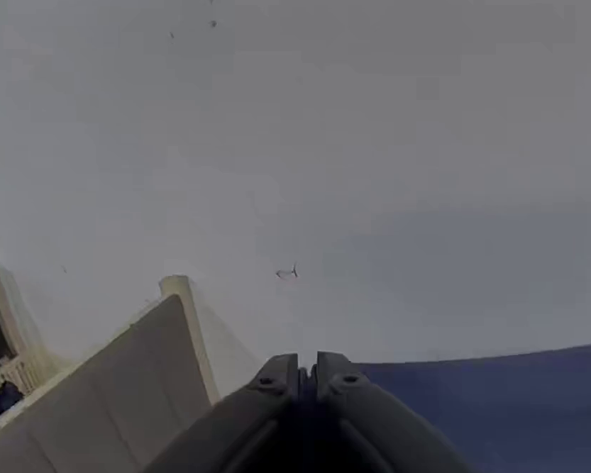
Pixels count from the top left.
Between the spot at pixel column 137, row 321 and the spot at pixel column 261, row 359, the greater distance from the camera belongs to the spot at pixel column 261, row 359.
From the spot at pixel column 137, row 321 to the spot at pixel column 261, row 359 it is 32 centimetres.
The camera sees the spot at pixel column 167, row 415 at a depth of 81 centimetres.
In this image, the depth of the spot at pixel column 7, row 54 is roughly 91 centimetres.
